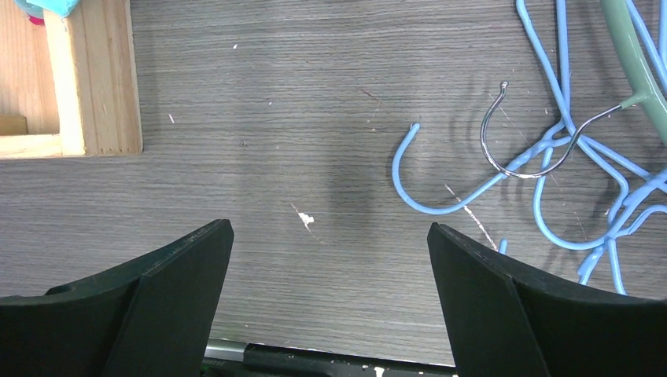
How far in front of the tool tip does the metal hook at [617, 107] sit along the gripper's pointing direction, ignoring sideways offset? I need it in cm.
6.3 cm
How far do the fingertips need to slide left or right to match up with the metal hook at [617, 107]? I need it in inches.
5.9 in right
